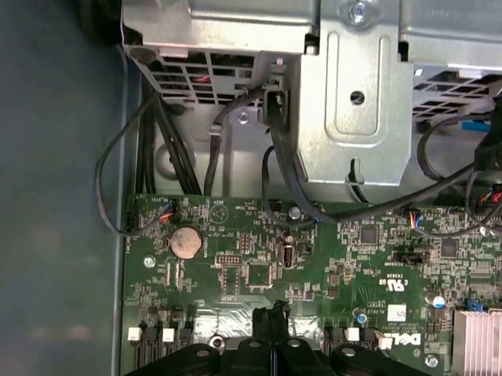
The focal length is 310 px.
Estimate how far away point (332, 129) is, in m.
0.13
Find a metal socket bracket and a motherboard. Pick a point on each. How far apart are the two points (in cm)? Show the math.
Metal socket bracket: pixel (353, 89), depth ≈ 12.8 cm
Motherboard: pixel (370, 283), depth ≈ 21.3 cm
Difference in the image plane ≈ 11.3 cm
Depth difference = 21.3 − 12.8 = 8.5 cm
Distance = √(difference in the image plane² + depth difference²) = √(11.3² + 8.5²) = 14.1 cm
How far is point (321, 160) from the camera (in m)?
0.13
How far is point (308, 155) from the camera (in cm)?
12.7
